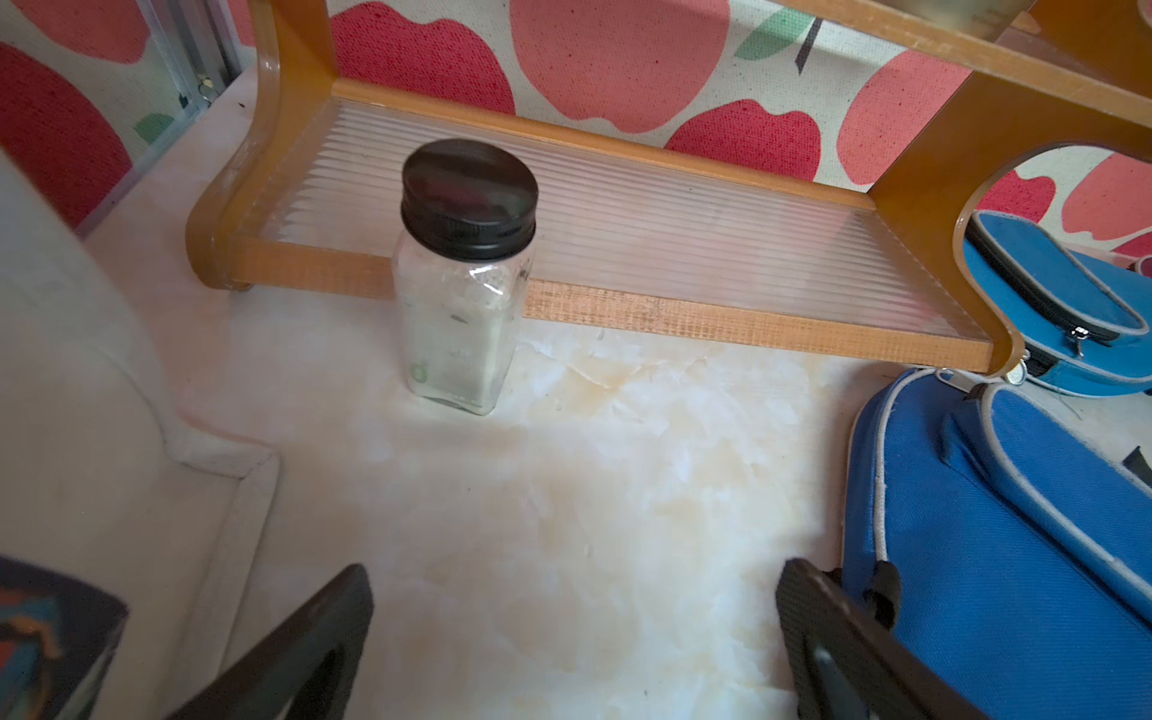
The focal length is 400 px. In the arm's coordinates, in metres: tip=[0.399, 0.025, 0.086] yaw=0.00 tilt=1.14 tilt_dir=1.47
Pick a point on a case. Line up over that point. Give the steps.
Case: pixel (999, 530)
Going straight down, the gripper lands at: (526, 620)
Gap right in the image: about 0.205 m
Gap up in the image: about 0.032 m
Image right, in the arm's axes = (cos(yaw), sin(yaw)) = (cos(0.00), sin(0.00)) = (1.000, 0.000)
Image up, in the arm's axes = (-sin(yaw), cos(yaw)) = (0.000, 1.000)
Move = gap right * image right + gap up * image up = 0.205 * (1.000, 0.000) + 0.032 * (0.000, 1.000) = (0.205, 0.032) m
Goal = tip + move = (0.399, 0.025) + (0.205, 0.032) = (0.604, 0.057) m
Length of the move = sqrt(0.205^2 + 0.032^2) = 0.207 m
Lined up before moving (within 0.02 m)? 0.207 >= 0.02, so no
